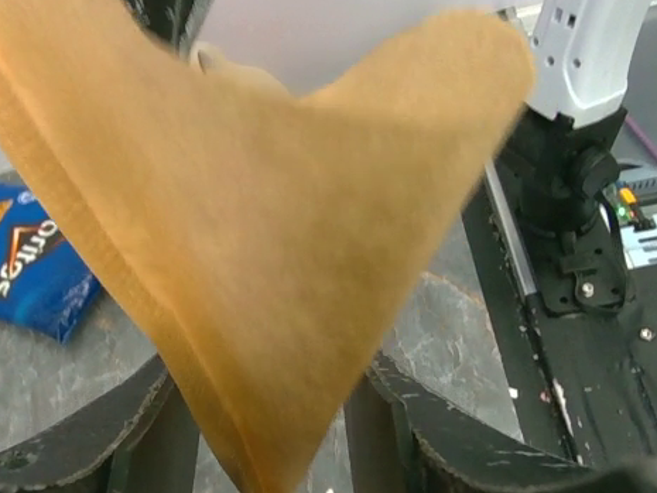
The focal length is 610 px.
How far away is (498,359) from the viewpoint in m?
0.505

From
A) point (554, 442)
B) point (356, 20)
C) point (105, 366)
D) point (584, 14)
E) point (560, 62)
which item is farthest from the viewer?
point (356, 20)

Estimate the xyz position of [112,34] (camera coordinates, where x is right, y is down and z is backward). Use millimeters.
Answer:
(-35, -34, -96)

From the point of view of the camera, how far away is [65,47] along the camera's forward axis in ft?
0.303

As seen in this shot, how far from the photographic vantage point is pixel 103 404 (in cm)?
9.4

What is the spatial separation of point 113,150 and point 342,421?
1.435 feet

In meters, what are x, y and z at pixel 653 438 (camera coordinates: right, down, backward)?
(0.230, 0.137, -0.447)

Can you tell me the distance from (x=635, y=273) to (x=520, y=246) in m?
0.092

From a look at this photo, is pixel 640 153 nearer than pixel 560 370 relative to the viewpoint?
No

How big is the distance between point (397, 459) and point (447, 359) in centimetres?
44.3

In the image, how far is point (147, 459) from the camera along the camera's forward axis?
80 millimetres

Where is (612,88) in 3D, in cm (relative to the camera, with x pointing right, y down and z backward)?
(18.8, -10.5, -42.5)

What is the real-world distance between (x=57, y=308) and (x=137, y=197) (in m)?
0.541

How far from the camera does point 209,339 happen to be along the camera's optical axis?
0.102 meters

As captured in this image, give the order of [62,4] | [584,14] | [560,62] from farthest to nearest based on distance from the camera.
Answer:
[560,62] → [584,14] → [62,4]

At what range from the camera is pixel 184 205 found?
97 mm

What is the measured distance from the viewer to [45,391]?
22.50 inches

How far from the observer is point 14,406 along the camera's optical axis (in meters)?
0.570

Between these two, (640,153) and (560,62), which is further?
(640,153)

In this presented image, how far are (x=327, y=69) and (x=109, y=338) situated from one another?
428 mm

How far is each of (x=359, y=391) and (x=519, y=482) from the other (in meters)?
0.055

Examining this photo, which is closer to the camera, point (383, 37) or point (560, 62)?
point (560, 62)

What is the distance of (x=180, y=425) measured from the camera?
10.7cm
